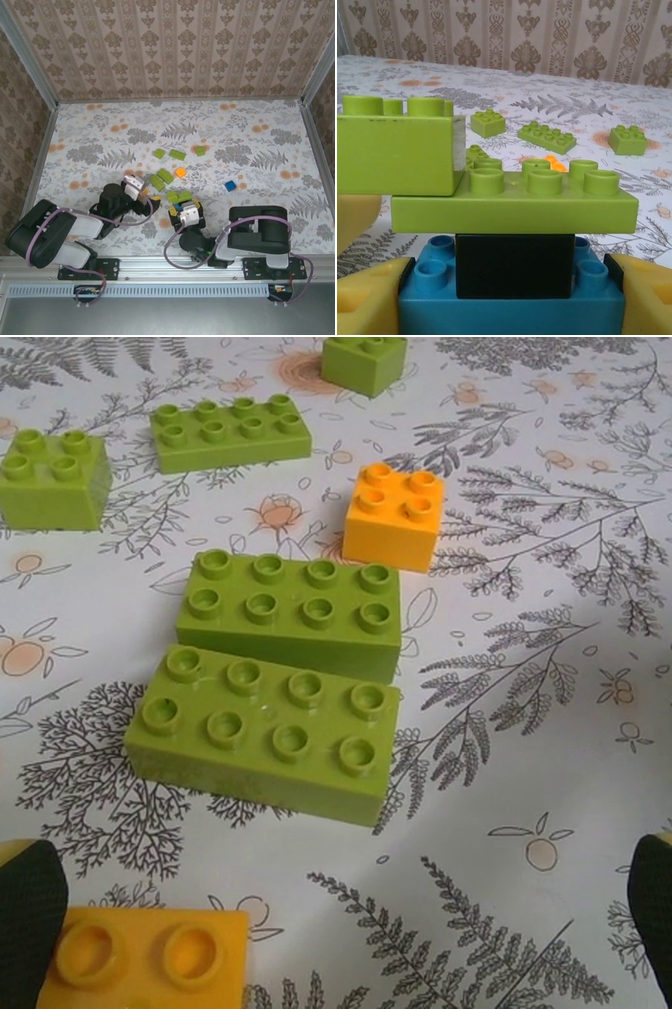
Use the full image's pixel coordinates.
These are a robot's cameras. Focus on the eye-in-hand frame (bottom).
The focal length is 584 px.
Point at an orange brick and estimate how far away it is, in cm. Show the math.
Position in the image: (135, 956)
Edge pixels: (54, 958), (247, 958)
Span in the image = 247 - 54 = 193 px
Actual span ≈ 2.9 cm
Distance from the camera = focal length * actual span / span in the image = 584 * 2.9 / 193 = 8.8 cm
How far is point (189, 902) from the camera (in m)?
0.13
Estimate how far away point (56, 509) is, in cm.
20.2
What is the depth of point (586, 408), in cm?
29.8
